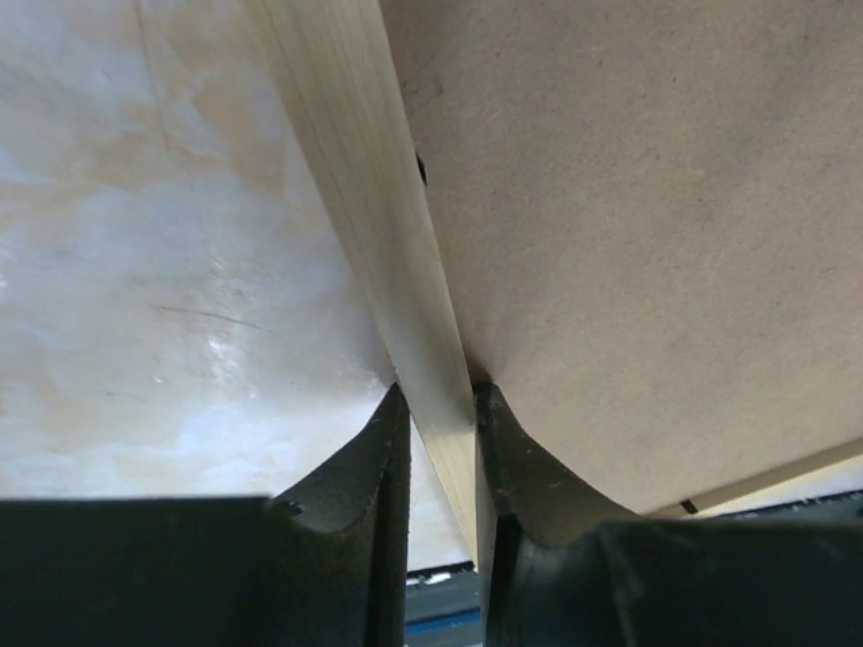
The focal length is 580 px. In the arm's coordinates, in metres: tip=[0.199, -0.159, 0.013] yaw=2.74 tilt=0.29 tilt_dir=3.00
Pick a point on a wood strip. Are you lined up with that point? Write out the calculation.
Wood strip: pixel (322, 37)
Spot straight below the gripper: (445, 399)
Error right in the picture ≈ -0.018 m
Error up in the picture ≈ 0.092 m
Picture right, in the arm's axes = (cos(yaw), sin(yaw)) = (cos(2.74), sin(2.74)) = (-0.920, 0.391)
Picture up, in the arm's axes = (-sin(yaw), cos(yaw)) = (-0.391, -0.920)
Move = error right · picture right + error up · picture up = -0.018 · (-0.920, 0.391) + 0.092 · (-0.391, -0.920) = (-0.019, -0.092) m
Goal = tip + move = (0.199, -0.159) + (-0.019, -0.092) = (0.180, -0.251) m
Length of the move = √((-0.019)² + (-0.092)²) = 0.094 m
Lined up (within 0.02 m)? 0.094 ≥ 0.02, so no
